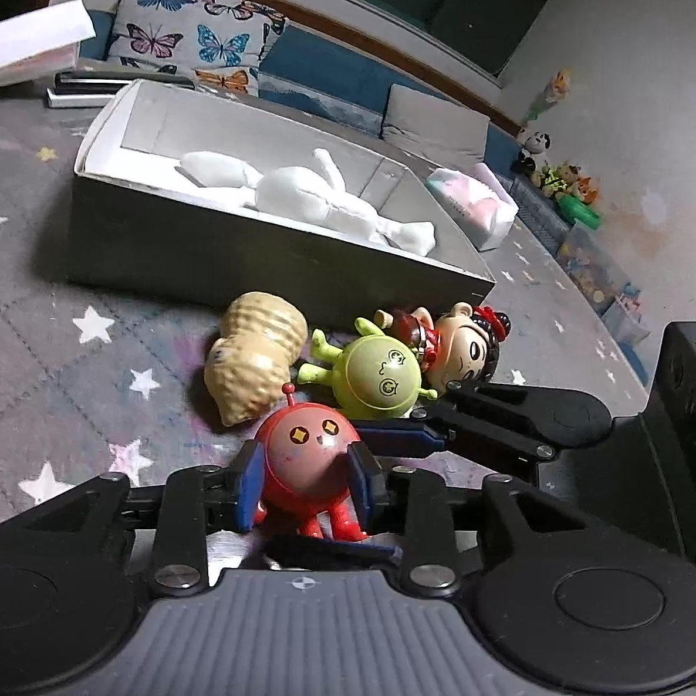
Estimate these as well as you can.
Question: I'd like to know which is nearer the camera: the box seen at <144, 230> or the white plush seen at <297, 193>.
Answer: the box

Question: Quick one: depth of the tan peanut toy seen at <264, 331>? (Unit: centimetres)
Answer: around 21.4 centimetres

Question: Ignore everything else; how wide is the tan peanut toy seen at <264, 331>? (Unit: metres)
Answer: around 0.039 metres

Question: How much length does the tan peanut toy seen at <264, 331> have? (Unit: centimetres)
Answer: around 7.1 centimetres

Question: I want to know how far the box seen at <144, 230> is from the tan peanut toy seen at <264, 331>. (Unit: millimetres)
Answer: around 83 millimetres

